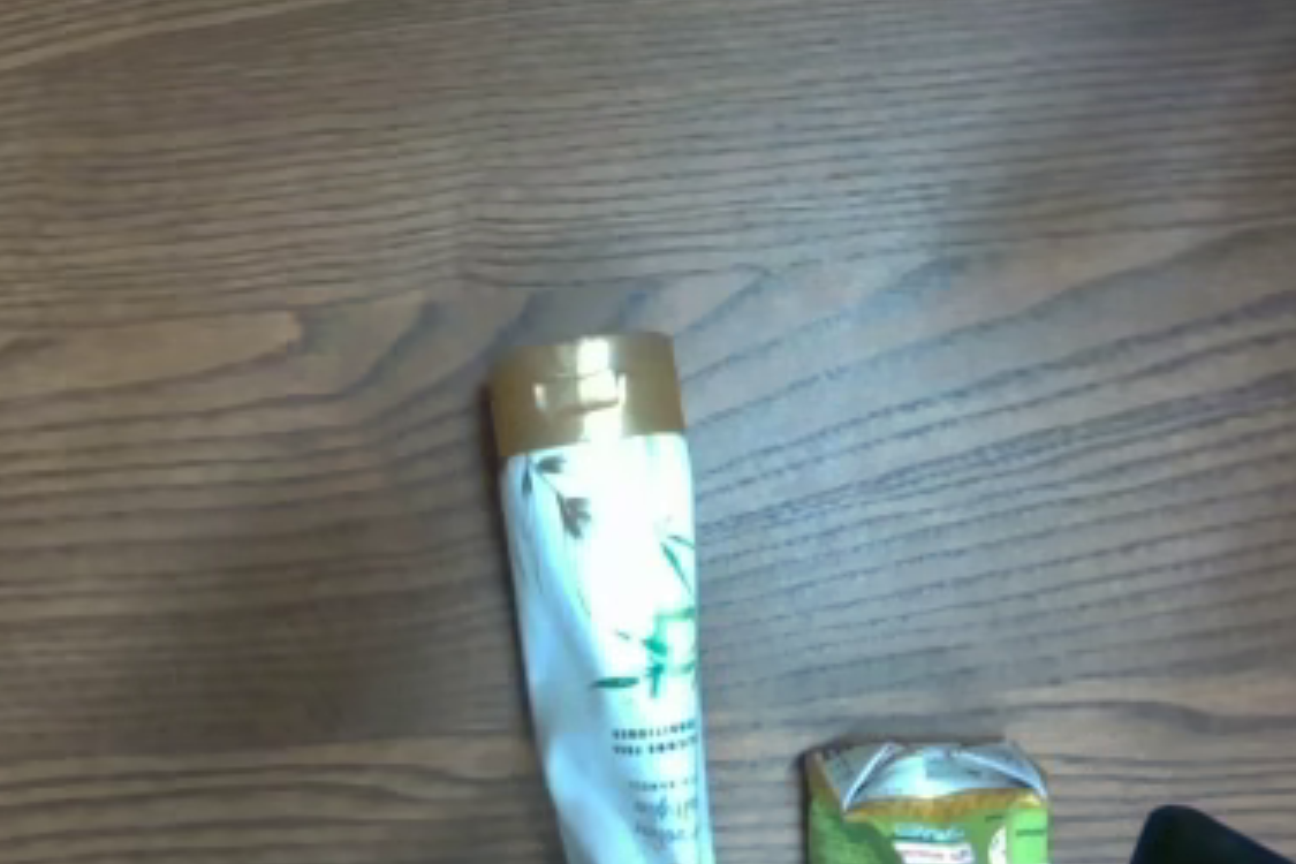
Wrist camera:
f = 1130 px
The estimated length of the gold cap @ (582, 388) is 5 cm.
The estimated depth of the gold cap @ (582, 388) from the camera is 27 cm.
